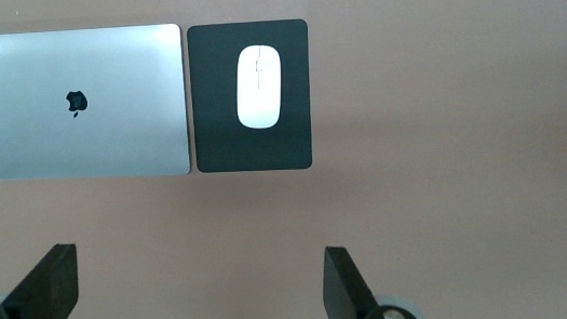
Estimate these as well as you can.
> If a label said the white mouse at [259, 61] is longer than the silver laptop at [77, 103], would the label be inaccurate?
yes
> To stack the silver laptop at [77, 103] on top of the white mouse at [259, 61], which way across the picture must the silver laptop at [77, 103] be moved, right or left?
right
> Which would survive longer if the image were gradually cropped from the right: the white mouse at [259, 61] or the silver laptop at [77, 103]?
the silver laptop
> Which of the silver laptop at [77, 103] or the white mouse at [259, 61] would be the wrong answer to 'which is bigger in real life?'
the white mouse
